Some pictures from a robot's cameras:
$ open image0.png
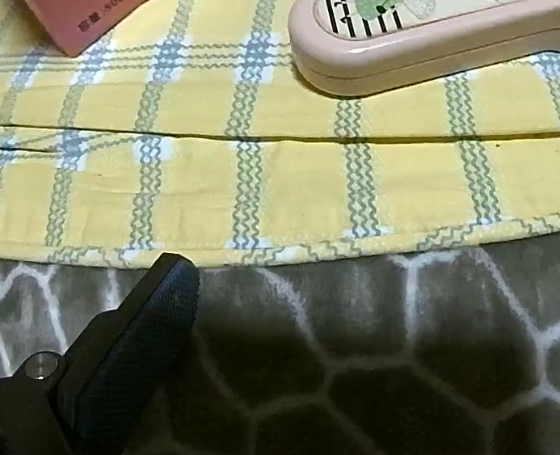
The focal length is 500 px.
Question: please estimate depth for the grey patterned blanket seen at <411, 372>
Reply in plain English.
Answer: Looks like 0.104 meters.

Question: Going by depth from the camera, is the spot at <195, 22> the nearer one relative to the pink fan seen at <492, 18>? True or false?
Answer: False

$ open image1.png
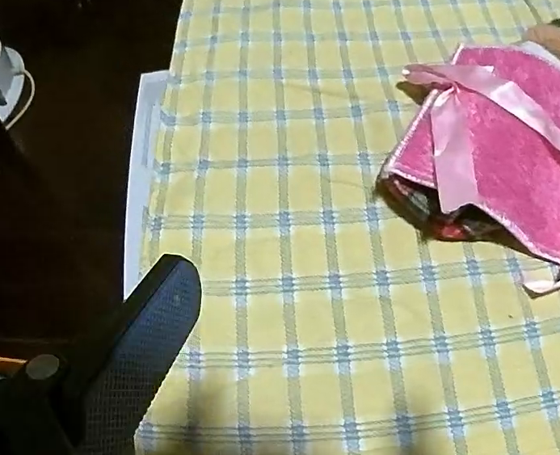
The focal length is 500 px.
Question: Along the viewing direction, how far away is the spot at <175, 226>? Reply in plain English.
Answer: I'd estimate 0.335 meters.

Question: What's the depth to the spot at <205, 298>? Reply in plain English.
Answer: I'd say 0.311 meters.

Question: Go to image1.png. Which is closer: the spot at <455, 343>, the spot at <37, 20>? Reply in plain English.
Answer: Looks like the spot at <455, 343>.

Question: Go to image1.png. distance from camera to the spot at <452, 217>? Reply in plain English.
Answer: The depth is 0.298 meters.

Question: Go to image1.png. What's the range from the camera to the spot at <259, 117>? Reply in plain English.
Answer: Around 0.376 meters.

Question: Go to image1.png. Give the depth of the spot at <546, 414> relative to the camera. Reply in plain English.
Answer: Somewhere near 0.253 meters.

